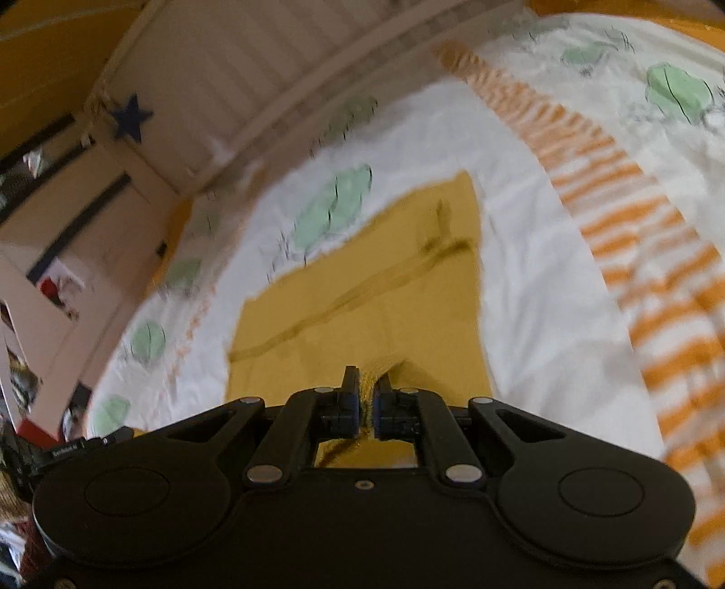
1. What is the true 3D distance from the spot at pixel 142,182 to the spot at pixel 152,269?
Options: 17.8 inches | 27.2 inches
17.8 inches
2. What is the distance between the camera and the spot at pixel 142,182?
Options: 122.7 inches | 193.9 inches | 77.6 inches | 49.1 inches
49.1 inches
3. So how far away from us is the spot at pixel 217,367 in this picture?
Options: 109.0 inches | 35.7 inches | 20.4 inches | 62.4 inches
20.4 inches
